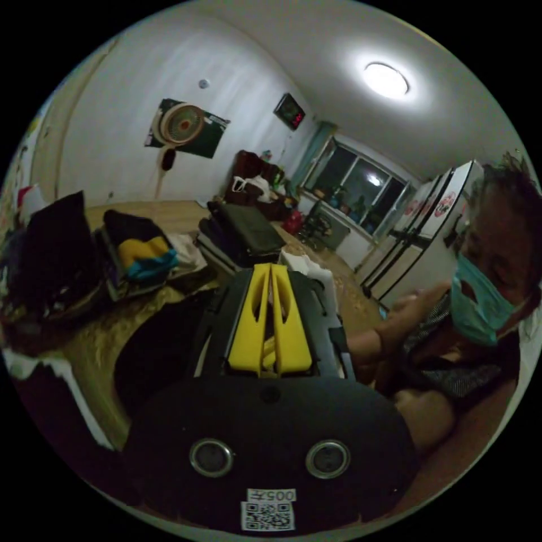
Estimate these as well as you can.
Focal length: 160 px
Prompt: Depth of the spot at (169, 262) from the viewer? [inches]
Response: 20.6 in

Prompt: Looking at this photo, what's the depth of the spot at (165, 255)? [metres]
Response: 0.496 m

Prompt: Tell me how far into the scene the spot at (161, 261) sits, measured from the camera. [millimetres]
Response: 483 mm

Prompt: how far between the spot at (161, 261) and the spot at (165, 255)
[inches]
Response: 1.0 in

